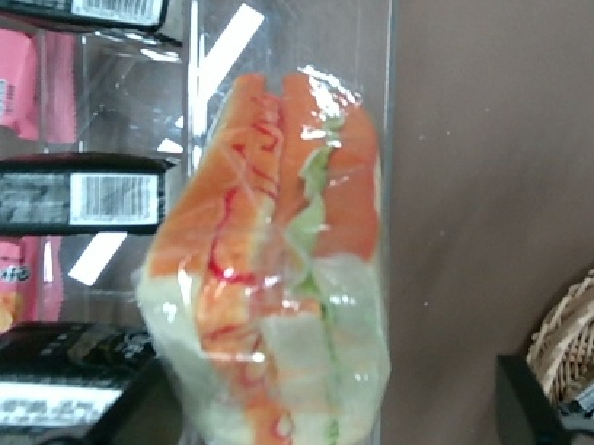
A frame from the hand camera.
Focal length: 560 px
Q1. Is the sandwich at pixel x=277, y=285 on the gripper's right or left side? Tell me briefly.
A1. left

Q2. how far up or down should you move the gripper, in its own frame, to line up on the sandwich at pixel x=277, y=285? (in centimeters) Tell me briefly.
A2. Shift 3.6 centimeters up to line up.

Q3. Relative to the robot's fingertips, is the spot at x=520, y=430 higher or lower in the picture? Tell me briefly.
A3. In the picture, the spot at x=520, y=430 appears lower than the robot's fingertips.

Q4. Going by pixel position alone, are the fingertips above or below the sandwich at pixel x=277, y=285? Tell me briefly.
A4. In the frame, the fingertips are below the sandwich at pixel x=277, y=285.

